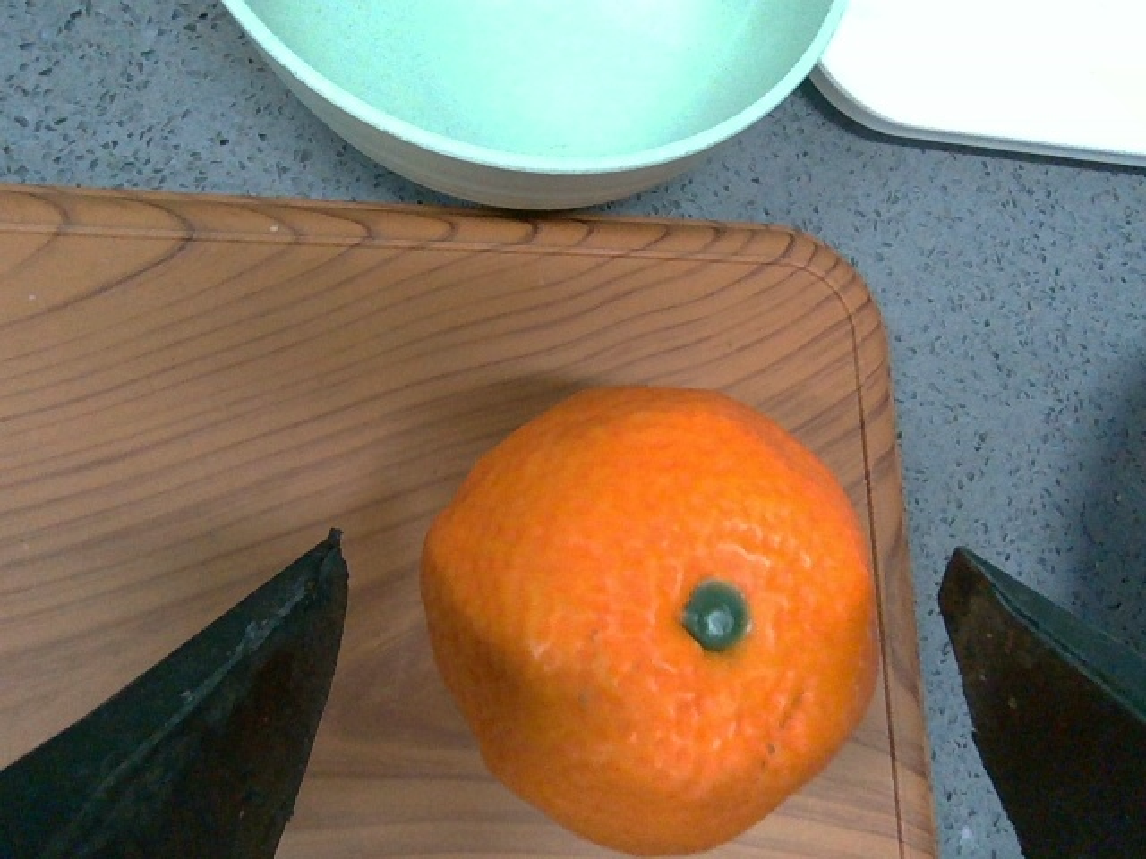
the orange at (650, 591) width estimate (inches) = 2.5
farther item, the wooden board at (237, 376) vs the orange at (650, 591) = wooden board
